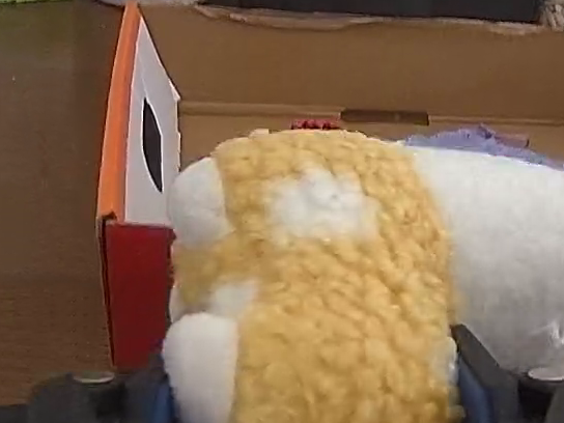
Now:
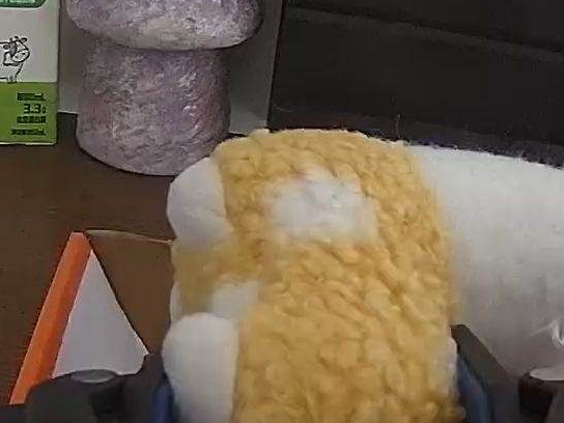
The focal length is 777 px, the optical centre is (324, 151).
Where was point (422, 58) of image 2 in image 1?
out of view
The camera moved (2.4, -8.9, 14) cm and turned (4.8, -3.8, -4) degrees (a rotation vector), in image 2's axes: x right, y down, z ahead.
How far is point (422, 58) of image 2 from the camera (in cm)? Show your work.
Match in image 1: out of view, so can't triangulate
Estimated depth ≈ 48.8 cm
